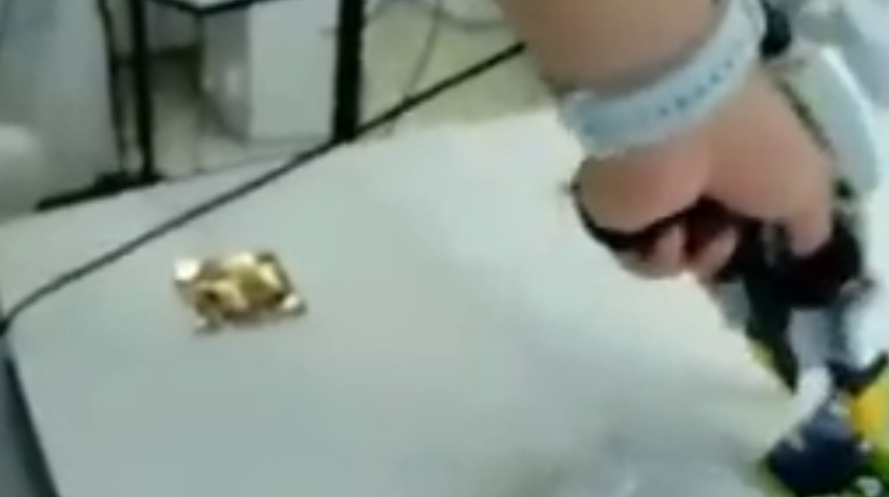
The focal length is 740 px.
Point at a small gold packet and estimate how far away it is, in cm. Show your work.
Location: (232, 292)
Opposite edges: (185, 298), (292, 283)
Apparent span = sqrt((292 - 185)^2 + (298 - 283)^2) = 108 px
Real span ≈ 6.2 cm
Depth = focal length * real span / apparent span = 740 * 6.2 / 108 = 42.5 cm
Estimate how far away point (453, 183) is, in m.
0.55
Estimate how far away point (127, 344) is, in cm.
36.5
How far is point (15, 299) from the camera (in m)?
0.39
